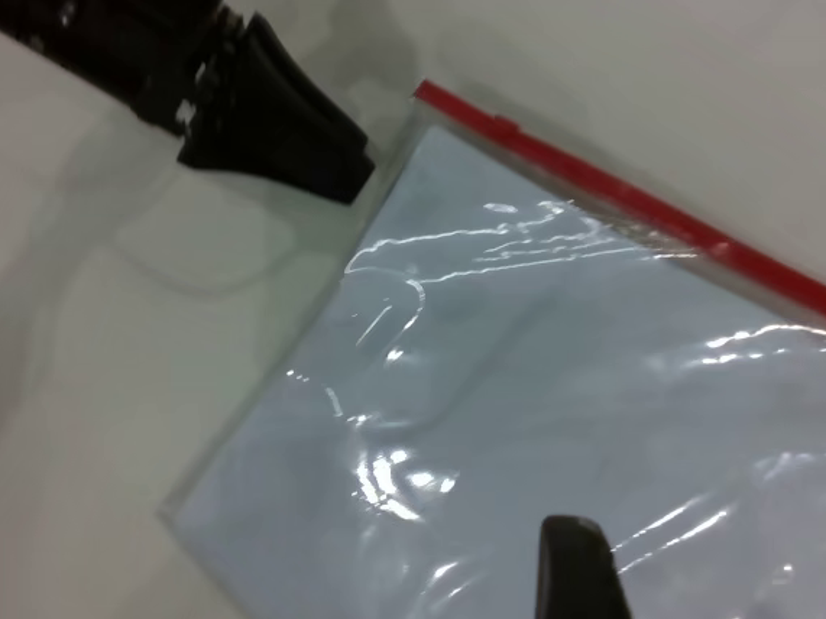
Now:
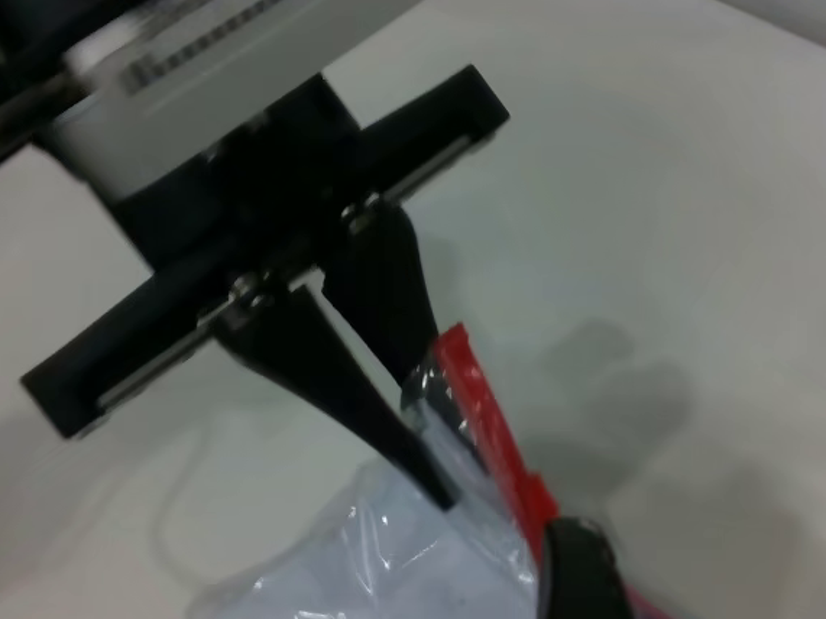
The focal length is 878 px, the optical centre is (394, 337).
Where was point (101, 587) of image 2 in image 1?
[114, 454]
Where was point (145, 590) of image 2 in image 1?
[156, 440]
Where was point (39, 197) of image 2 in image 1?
out of view
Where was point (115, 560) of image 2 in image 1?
[116, 430]
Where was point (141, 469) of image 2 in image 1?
[105, 353]
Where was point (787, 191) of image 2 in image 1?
out of view
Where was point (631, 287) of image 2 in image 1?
[476, 57]
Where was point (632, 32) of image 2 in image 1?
out of view
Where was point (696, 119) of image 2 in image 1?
out of view
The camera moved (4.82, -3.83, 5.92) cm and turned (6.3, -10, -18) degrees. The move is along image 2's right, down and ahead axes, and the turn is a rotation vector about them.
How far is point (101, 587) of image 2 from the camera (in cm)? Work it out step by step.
Match in image 1: (114, 454)
Lens distortion: small
Without the rotation = (114, 454) rotated by (-6.3, 10, 18) degrees = (234, 478)
Shift in x = 234 − 101 = 133 px
Pixels from centre = 234 − 394 = -160 px
Depth = (focal length × move right − pixels from centre × move ahead) ÷ shift = (878 × 4.82 − (-160) × 5.92) ÷ 133 = (4231.96 − (-947.2)) ÷ 133 = 5179.16 ÷ 133 = 38.9 cm
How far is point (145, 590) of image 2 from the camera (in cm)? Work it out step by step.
Match in image 1: (156, 440)
Lens distortion: small
Without the rotation = (156, 440) rotated by (-6.3, 10, 18) degrees = (276, 479)
Shift in x = 276 − 145 = 131 px
Pixels from centre = 276 − 394 = -118 px
Depth = (focal length × move right − pixels from centre × move ahead) ÷ shift = (878 × 4.82 − (-118) × 5.92) ÷ 131 = (4231.96 − (-698.56)) ÷ 131 = 4930.52 ÷ 131 = 37.6 cm
